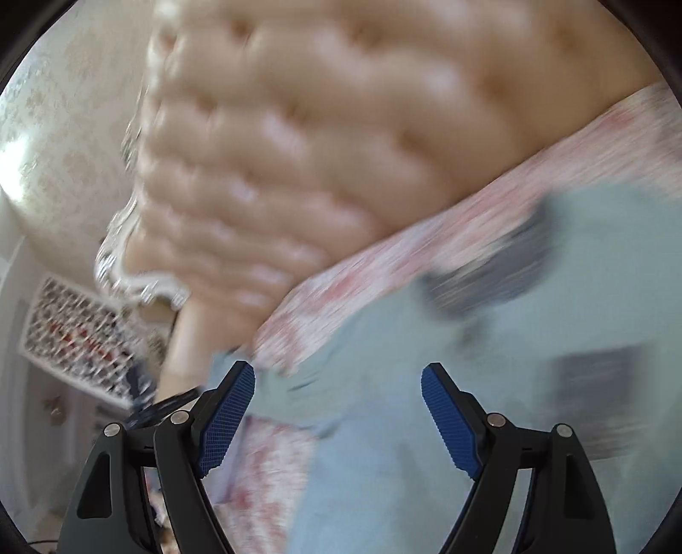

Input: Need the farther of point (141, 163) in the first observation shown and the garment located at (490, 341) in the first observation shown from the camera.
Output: point (141, 163) in the first observation shown
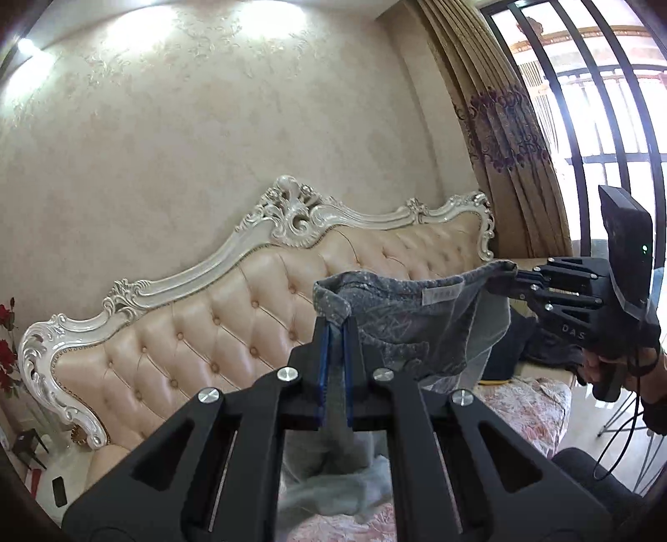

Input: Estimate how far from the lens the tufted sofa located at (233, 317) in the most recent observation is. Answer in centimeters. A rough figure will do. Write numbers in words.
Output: seventy-one centimetres
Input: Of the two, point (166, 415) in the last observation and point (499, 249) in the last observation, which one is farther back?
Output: point (499, 249) in the last observation
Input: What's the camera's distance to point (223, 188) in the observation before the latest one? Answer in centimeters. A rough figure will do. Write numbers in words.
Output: thirty-seven centimetres
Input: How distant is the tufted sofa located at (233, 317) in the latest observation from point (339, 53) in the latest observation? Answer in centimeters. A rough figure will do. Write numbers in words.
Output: one hundred fifty-five centimetres
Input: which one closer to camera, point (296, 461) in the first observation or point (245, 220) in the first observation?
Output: point (296, 461) in the first observation
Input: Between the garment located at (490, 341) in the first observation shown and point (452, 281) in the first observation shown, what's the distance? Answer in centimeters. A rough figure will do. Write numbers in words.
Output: seven centimetres
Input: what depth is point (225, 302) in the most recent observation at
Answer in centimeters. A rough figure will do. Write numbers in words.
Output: seventy-two centimetres
